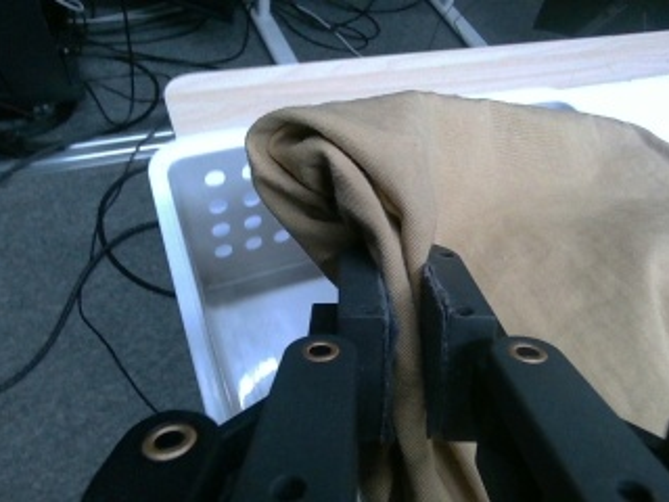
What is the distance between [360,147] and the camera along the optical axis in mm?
92

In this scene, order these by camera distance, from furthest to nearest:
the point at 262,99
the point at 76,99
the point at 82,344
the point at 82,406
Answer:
the point at 76,99 > the point at 82,344 > the point at 82,406 > the point at 262,99

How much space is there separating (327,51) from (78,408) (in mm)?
1253

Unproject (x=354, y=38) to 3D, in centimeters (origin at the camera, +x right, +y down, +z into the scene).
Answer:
(7.1, -74.4, 158.4)

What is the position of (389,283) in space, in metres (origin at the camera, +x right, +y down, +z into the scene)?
(0.011, 0.006, 0.087)

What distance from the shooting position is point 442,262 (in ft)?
0.302

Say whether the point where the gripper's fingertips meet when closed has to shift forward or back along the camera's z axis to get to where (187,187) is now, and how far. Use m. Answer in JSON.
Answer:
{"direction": "forward", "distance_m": 0.068}

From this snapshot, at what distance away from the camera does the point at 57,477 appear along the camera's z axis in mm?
789

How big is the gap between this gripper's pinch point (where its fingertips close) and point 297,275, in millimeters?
138

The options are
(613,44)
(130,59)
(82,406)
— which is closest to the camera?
(613,44)

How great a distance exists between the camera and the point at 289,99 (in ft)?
1.170

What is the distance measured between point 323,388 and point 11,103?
132.3 centimetres

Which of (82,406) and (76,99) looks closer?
(82,406)

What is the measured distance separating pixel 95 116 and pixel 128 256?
0.457 m

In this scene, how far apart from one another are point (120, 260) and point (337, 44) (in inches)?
40.05

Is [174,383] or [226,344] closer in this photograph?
[226,344]

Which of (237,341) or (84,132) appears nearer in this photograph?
(237,341)

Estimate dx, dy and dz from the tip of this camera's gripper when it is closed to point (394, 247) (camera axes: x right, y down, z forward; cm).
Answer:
(-0.3, -0.8, -2.5)

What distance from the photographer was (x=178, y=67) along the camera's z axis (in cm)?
138.2

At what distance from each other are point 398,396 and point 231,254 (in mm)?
155

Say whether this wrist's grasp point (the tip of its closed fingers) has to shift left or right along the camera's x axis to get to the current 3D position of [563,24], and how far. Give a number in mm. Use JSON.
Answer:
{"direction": "right", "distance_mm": 755}

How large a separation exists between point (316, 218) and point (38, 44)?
1200 mm

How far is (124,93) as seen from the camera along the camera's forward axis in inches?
50.95

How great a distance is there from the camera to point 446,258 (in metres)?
0.094

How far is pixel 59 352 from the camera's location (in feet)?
2.960

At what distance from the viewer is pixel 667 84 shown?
1.369ft

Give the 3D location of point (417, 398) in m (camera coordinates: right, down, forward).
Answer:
(0.015, 0.027, 0.082)
